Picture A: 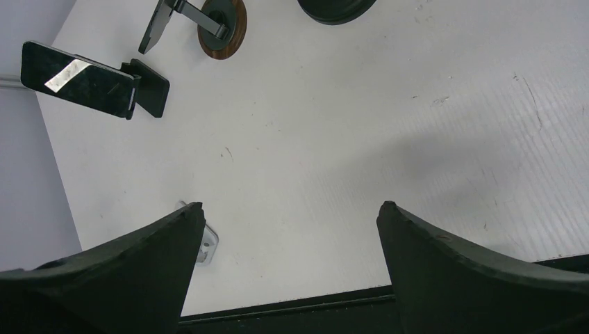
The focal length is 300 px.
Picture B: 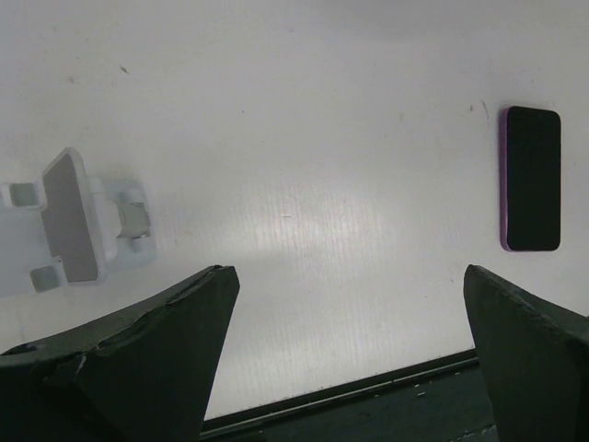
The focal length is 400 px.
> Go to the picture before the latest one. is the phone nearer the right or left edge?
left
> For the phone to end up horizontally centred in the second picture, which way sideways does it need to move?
left
